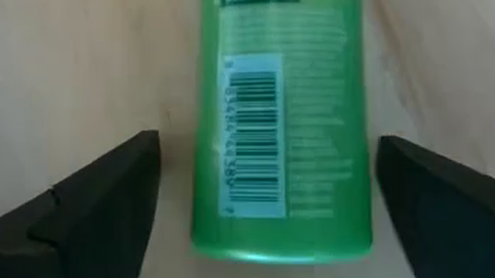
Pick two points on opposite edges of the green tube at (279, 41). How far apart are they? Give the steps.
Physical span ≈ 3.2 cm
Opposite edges: (202, 41), (360, 41)
Apparent span = 360 - 202 = 158 px
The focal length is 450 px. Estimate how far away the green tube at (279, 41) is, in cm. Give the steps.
Distance from the camera = focal length · physical span / apparent span = 450 · 3.2 / 158 = 9.1 cm
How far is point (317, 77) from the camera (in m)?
0.088
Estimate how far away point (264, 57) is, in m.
0.088
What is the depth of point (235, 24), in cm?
9.0
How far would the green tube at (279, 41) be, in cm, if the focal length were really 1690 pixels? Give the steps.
Distance from the camera = focal length · physical span / apparent span = 1690 · 3.2 / 158 = 34.2 cm
